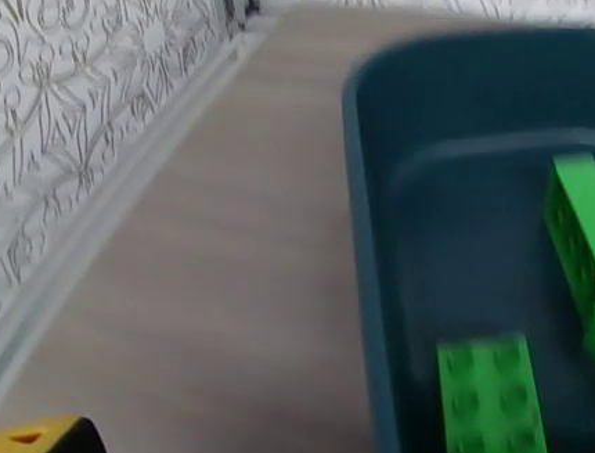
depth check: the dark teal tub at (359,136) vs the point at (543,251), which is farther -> the point at (543,251)
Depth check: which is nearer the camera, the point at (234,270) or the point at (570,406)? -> the point at (570,406)
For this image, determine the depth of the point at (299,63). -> 38 centimetres
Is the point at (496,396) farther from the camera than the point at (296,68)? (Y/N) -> N
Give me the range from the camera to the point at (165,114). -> 43 centimetres
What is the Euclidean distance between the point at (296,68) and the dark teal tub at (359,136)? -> 18 centimetres
